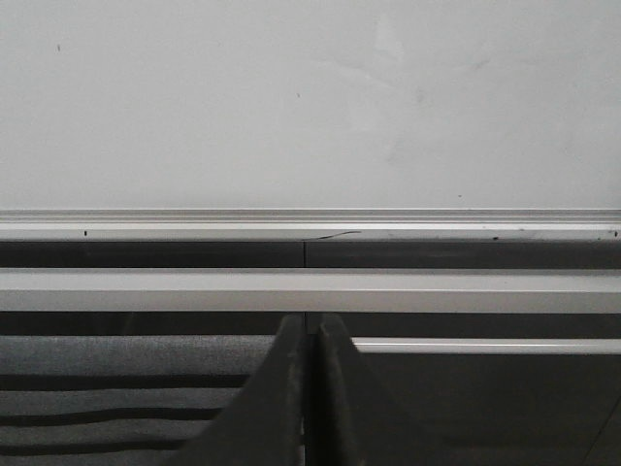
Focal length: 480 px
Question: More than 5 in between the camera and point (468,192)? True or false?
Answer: True.

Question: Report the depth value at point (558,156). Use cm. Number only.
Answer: 23.1

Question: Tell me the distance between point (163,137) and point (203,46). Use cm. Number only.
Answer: 5.1

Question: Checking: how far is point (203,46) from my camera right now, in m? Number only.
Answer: 0.214

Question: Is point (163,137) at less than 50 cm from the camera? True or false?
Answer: True.

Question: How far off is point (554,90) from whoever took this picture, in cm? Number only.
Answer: 21.7

